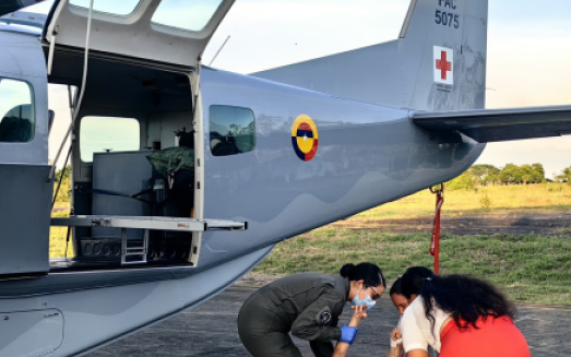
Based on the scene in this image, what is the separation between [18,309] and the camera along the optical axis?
21.2 ft

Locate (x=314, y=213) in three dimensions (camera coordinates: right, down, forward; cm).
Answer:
(30, 34, 855)

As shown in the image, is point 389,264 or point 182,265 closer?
point 182,265

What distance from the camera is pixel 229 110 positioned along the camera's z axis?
7.61m

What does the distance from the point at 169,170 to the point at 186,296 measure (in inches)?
49.0

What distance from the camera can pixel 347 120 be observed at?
8867 mm

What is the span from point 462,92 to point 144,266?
242 inches

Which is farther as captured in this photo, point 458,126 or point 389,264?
point 389,264

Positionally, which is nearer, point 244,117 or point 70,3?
point 70,3

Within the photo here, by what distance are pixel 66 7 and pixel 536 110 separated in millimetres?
4681

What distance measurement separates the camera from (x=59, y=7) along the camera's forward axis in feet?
21.1

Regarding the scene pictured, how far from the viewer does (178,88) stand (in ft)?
27.9

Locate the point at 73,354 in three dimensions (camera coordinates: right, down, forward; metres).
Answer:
(-1.62, 1.35, 6.79)

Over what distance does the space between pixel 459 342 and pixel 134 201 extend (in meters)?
4.50

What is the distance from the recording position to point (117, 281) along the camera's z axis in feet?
23.0

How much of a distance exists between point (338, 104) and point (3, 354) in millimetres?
4130

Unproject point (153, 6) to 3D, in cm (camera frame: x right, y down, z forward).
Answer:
(-100, -132, 669)

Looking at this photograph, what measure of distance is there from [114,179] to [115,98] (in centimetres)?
82

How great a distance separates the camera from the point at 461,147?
398 inches

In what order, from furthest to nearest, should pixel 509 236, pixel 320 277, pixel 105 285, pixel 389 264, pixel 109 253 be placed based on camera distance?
pixel 509 236
pixel 389 264
pixel 109 253
pixel 105 285
pixel 320 277

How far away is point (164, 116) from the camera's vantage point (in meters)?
9.19

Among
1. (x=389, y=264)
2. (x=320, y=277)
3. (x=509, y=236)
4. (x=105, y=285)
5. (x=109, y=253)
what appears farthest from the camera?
(x=509, y=236)

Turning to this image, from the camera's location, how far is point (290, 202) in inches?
325
